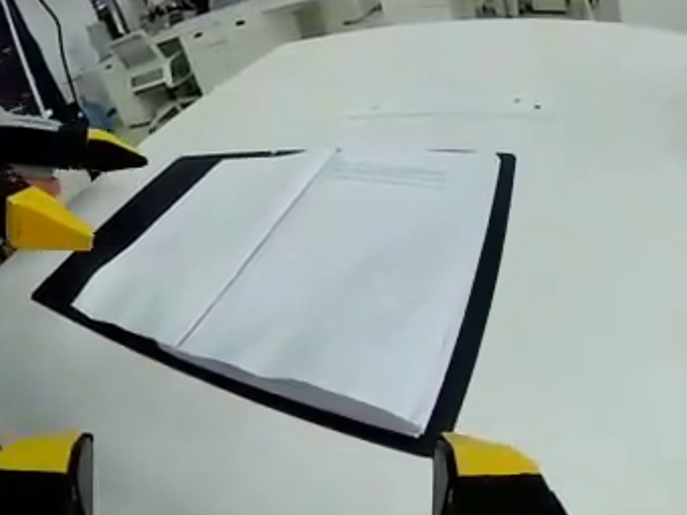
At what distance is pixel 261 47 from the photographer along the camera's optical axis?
2452mm

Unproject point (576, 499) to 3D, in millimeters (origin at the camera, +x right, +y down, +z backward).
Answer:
(128, 120, -170)

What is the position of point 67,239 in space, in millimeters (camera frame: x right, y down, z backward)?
(-128, -9, -170)

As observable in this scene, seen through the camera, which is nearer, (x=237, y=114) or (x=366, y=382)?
(x=366, y=382)

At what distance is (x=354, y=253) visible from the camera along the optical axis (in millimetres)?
337

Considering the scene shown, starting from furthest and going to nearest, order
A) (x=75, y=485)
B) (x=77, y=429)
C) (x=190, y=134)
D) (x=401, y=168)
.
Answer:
(x=190, y=134), (x=401, y=168), (x=77, y=429), (x=75, y=485)

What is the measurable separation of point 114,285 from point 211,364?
18.1 centimetres

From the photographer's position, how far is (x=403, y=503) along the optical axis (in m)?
0.194

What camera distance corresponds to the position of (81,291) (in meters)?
0.393

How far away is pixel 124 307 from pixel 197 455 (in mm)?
182

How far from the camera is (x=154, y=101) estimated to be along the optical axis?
316.7cm

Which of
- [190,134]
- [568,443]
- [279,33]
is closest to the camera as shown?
[568,443]

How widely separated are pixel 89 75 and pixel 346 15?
254.6 cm

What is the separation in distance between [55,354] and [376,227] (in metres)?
0.323

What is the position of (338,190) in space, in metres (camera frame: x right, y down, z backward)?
(-0.004, -0.065, -0.416)

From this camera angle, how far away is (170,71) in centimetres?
284.9

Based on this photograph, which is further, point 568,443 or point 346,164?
point 346,164

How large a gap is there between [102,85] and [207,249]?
13.263 ft

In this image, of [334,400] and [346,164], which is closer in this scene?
[334,400]

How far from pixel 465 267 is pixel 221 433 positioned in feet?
0.658

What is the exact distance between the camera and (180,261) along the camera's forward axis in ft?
1.276

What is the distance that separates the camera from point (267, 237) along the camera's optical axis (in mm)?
384

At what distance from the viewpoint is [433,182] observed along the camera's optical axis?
0.392m
